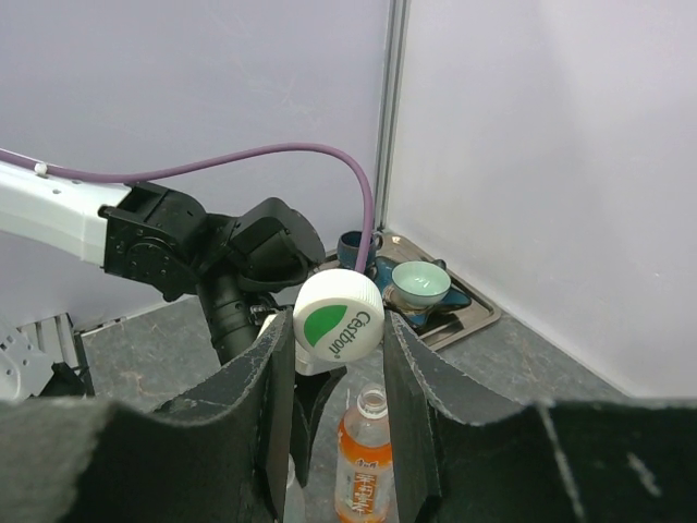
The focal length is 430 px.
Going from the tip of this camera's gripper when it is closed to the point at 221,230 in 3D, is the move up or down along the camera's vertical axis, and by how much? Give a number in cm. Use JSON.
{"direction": "up", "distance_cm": 4.8}

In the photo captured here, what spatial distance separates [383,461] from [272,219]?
0.257 metres

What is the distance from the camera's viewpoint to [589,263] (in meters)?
0.700

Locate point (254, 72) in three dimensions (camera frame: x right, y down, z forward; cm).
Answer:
(-16.6, -34.3, 76.3)

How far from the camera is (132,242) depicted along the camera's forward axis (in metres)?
0.327

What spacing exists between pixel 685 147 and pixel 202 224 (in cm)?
60.8

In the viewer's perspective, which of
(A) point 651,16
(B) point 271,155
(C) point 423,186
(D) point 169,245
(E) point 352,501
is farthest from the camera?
(C) point 423,186

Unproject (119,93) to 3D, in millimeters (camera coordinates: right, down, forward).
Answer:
(-355, -265, 659)

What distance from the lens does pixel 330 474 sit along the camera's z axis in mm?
553

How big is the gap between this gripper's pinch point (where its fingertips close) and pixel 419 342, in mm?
44

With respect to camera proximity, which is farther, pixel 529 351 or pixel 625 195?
pixel 529 351

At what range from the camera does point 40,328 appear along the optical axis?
74.1 cm

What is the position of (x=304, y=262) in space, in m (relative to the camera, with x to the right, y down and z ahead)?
(-0.034, 0.000, 0.343)

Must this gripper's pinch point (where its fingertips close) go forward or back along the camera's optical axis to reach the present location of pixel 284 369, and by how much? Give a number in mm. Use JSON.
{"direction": "back", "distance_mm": 55}

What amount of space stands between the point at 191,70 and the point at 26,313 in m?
0.511

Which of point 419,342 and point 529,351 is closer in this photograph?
point 419,342

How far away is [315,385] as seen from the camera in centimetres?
35.4

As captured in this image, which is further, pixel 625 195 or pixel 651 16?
pixel 625 195

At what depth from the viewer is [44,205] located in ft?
1.040

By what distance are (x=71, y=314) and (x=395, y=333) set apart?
85.4 centimetres

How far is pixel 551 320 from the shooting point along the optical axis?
0.789 m

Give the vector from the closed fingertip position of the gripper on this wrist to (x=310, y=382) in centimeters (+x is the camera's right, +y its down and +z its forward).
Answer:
(-2.8, 7.9, 20.5)

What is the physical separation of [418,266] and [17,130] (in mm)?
690

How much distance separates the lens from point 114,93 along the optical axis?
25.80 inches

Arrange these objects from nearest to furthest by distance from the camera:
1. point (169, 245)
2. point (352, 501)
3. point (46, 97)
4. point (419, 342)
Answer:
point (419, 342)
point (169, 245)
point (352, 501)
point (46, 97)

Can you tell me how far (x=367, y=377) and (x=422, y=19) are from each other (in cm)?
69.3

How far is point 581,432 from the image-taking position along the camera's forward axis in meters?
0.033
